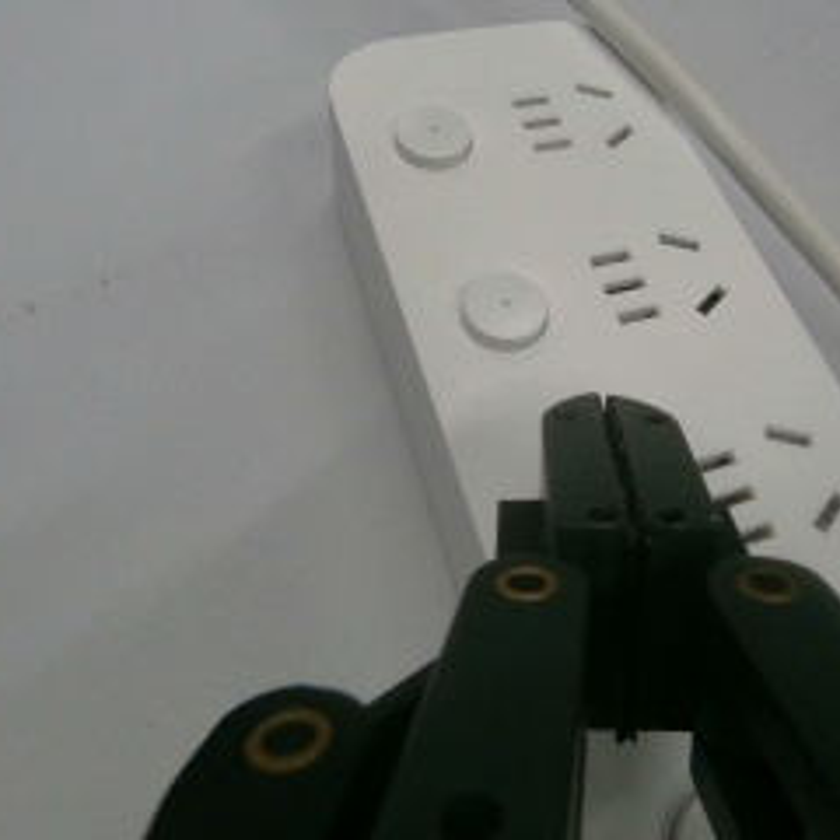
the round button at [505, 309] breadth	14 millimetres.
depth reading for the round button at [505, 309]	125 millimetres.
